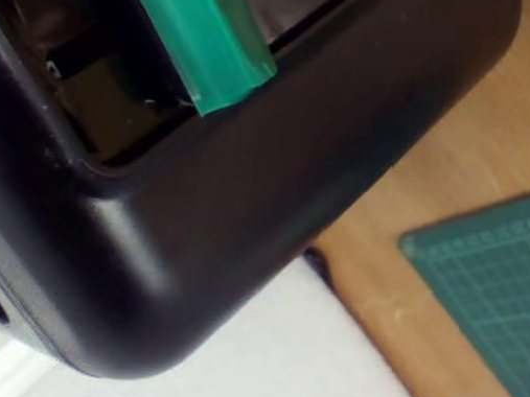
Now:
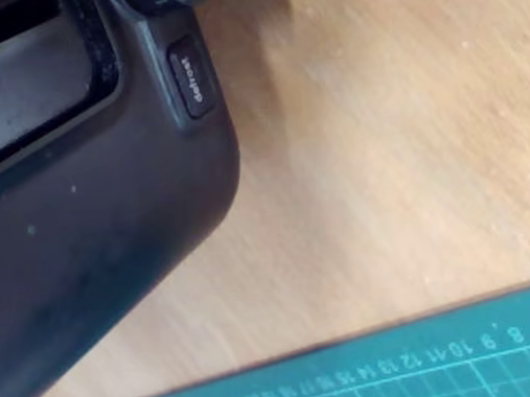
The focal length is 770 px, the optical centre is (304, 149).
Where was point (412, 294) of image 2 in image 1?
out of view
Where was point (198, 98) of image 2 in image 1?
out of view
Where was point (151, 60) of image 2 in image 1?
out of view
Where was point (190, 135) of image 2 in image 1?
out of view
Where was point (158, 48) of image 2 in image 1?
out of view
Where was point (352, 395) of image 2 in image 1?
out of view
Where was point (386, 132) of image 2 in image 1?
out of view
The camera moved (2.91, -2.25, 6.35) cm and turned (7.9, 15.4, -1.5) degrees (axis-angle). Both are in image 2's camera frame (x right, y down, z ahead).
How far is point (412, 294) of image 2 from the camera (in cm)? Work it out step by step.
Match in image 1: out of view, so can't triangulate
Depth ~ 36.1 cm
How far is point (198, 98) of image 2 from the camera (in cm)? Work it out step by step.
Match in image 1: out of view, so can't triangulate
Depth ~ 29.7 cm
